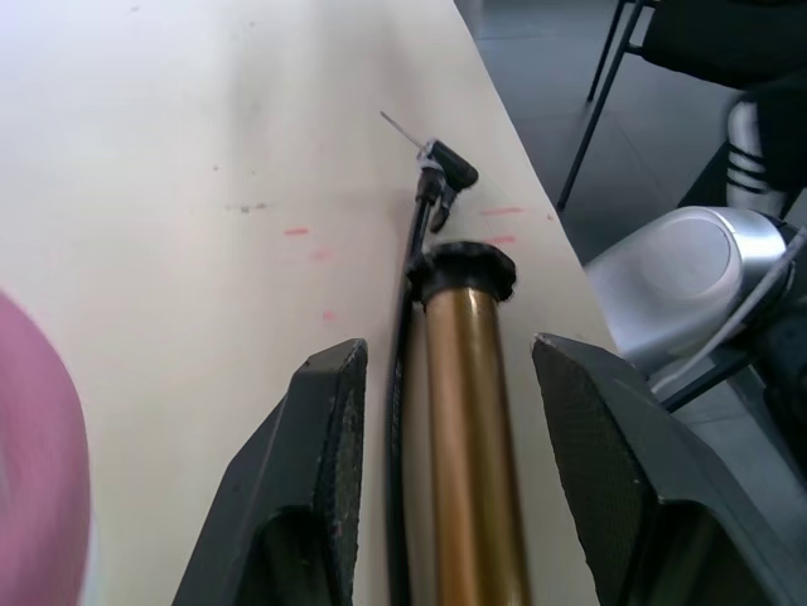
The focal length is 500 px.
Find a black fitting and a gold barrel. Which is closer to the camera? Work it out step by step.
Black fitting: at (477, 265), depth ≈ 19.5 cm
Gold barrel: at (469, 413), depth ≈ 16.5 cm
Comparison: 16.5 < 19.5
Closer: gold barrel
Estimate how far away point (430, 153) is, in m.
0.257
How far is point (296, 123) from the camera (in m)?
0.304
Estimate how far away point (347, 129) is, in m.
0.303
